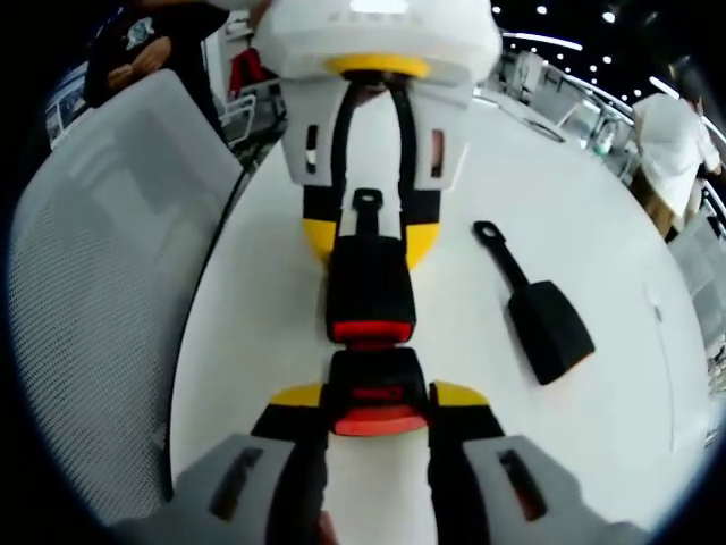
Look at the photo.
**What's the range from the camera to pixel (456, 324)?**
That's 15.6 centimeters.

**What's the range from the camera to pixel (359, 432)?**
That's 9.6 centimeters.

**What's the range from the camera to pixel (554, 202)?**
That's 26.9 centimeters.

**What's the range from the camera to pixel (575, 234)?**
That's 23.2 centimeters.

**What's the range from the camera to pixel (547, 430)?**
That's 10.7 centimeters.

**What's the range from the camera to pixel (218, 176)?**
That's 20.2 centimeters.

